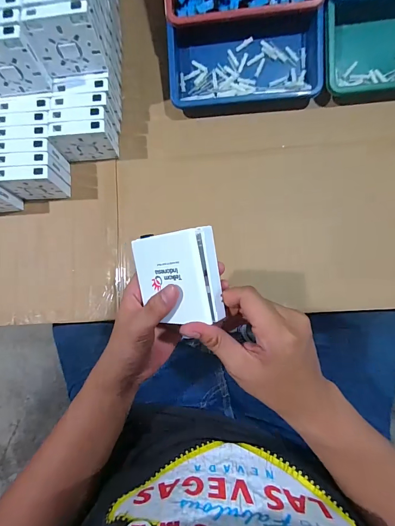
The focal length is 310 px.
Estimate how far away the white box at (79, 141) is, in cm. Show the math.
Edge pixels: (48, 140), (117, 135)
Physical size: about 11.2 cm
Size in the image = sqrt((117 - 48)^2 + (140 - 135)^2) = 69 px
Distance = focal length * physical size / size in the image = 310 * 11.2 / 69 = 50.3 cm
